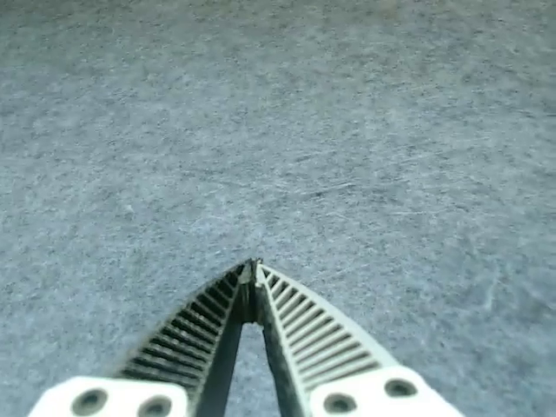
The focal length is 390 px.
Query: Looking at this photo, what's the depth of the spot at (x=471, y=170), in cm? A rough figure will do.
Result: Around 20 centimeters
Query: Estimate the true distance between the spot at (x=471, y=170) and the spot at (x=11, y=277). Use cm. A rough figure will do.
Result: Around 26 centimeters
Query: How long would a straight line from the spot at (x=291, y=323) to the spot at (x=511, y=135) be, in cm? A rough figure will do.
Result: Around 17 centimeters
